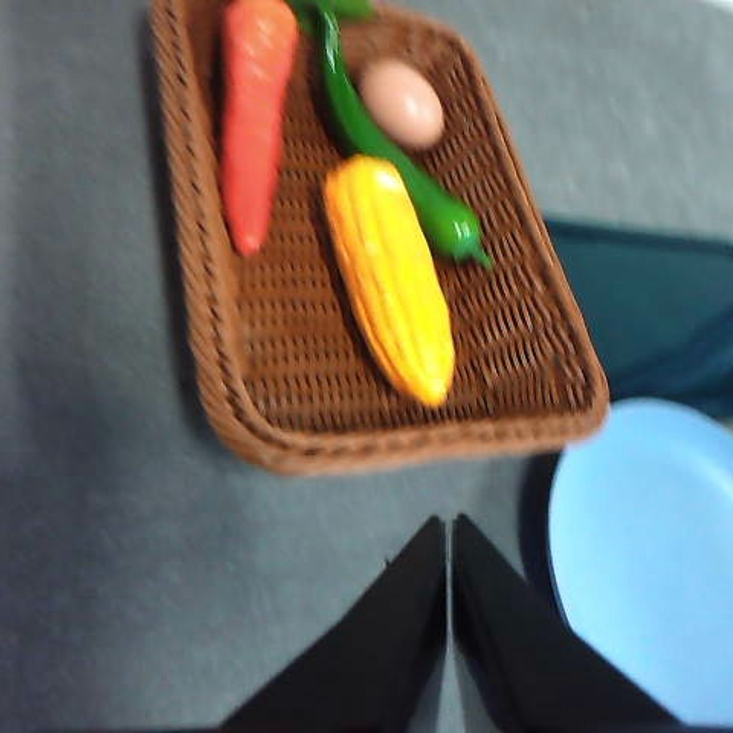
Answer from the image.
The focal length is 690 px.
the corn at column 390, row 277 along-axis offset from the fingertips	9 inches
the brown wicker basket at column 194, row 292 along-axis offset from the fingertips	6 inches
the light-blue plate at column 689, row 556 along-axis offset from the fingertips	9 inches
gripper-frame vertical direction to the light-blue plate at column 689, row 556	down
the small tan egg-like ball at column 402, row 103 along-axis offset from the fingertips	13 inches
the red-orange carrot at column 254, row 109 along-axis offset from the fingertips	11 inches
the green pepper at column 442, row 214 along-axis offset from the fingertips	11 inches
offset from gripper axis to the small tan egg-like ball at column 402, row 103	left: 1 inch, up: 3 inches
